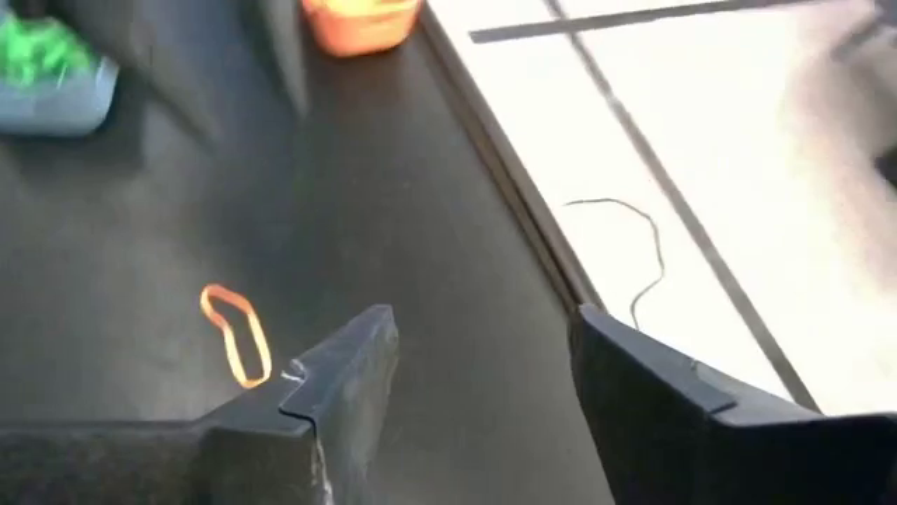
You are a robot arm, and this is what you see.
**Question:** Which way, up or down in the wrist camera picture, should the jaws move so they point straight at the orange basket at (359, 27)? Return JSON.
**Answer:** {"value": "up"}

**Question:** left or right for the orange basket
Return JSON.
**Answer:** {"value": "left"}

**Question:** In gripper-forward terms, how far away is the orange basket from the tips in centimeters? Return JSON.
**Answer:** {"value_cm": 35.9}

